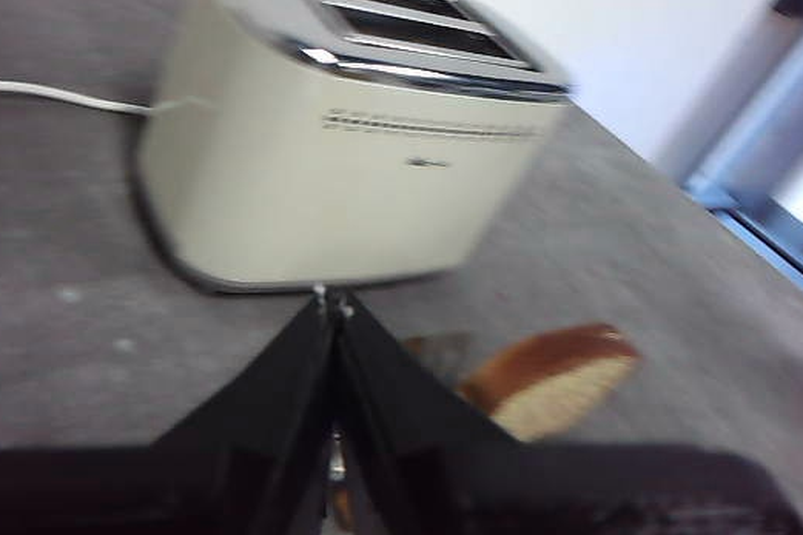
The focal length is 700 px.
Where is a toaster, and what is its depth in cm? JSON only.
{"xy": [347, 119], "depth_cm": 36.5}
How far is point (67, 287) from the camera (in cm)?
39.7
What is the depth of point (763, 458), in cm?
52.1
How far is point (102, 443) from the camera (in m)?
0.331
